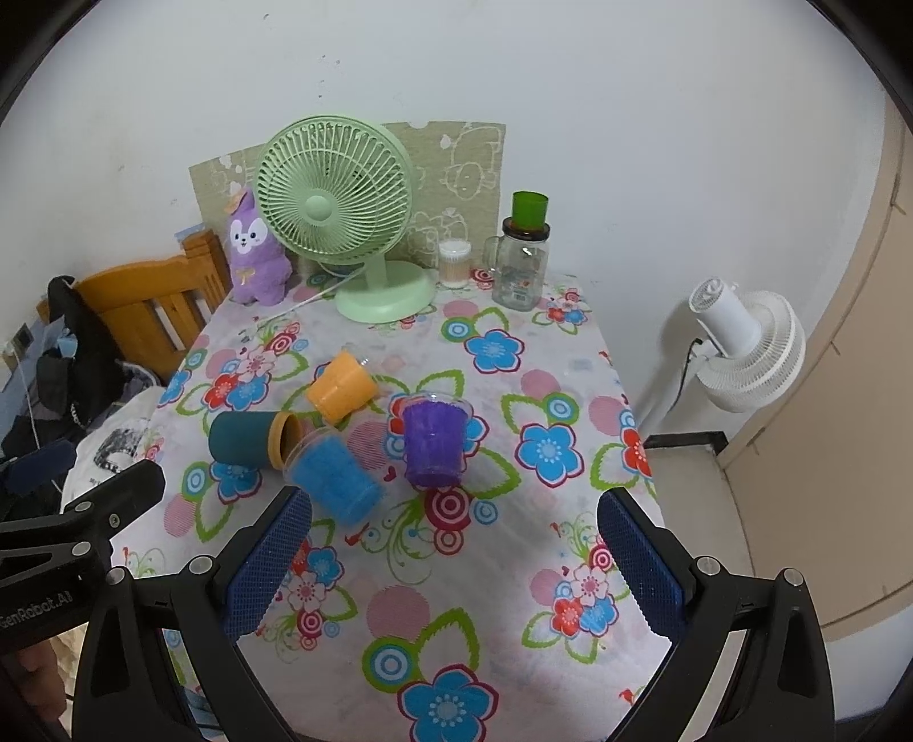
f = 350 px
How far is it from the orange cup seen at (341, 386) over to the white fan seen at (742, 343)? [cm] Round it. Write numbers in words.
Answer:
seventy-two centimetres
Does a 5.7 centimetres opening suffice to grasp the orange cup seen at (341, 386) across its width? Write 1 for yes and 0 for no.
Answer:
0
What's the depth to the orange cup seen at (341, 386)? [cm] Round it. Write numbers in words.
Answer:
thirty-eight centimetres
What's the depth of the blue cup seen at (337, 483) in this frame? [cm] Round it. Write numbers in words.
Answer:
thirty centimetres
